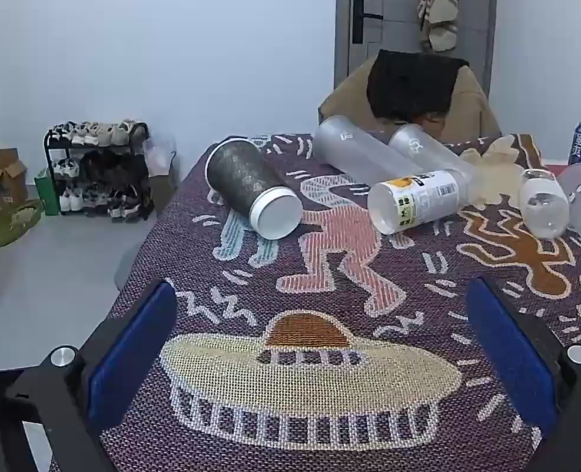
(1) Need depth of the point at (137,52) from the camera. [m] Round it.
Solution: 1.64 metres
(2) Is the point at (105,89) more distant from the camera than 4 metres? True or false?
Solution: False
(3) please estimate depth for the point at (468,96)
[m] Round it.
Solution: 0.92 metres
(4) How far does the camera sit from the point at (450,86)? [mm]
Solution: 972 millimetres
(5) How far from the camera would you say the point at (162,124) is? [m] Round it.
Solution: 1.87 metres
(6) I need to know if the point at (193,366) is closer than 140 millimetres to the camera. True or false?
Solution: False
